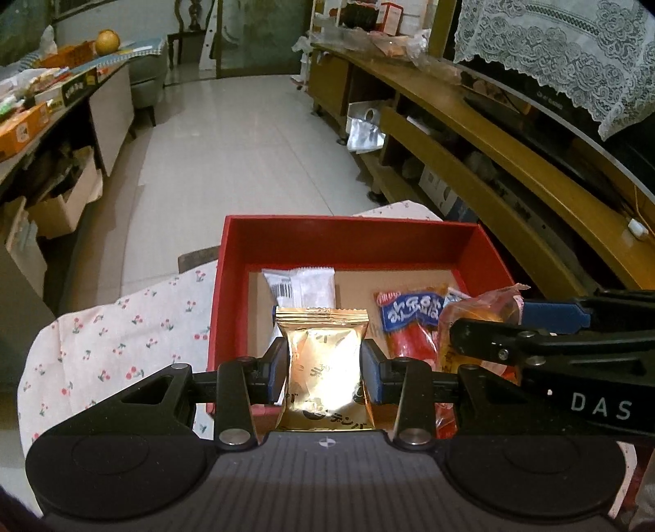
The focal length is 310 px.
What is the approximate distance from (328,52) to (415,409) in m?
1.356

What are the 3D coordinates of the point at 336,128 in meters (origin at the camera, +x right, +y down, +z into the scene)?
(0.045, -0.687, 1.321)

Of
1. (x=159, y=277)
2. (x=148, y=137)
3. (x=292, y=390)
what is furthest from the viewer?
(x=148, y=137)

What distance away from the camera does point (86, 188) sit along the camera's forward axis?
0.584 m

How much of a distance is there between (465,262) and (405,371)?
290 millimetres

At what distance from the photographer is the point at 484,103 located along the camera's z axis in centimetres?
61.7

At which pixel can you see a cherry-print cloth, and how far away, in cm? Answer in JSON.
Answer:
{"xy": [115, 332], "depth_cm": 24.5}

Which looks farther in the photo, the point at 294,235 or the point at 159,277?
the point at 159,277

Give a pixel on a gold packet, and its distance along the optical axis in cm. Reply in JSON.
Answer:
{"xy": [324, 368], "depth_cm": 14.3}

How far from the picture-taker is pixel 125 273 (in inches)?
25.16

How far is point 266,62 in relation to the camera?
2023 millimetres

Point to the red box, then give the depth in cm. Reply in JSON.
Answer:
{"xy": [348, 242], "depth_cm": 32.3}

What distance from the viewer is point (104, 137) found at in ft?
2.219

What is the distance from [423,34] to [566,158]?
0.610m

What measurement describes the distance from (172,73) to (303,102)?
5.318 feet

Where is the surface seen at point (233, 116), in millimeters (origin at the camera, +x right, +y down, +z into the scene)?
(-470, -793, 1336)

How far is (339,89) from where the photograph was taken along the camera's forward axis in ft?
3.473

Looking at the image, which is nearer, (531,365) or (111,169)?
(531,365)

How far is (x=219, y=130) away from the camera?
1.210m

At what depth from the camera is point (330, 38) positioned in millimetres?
963
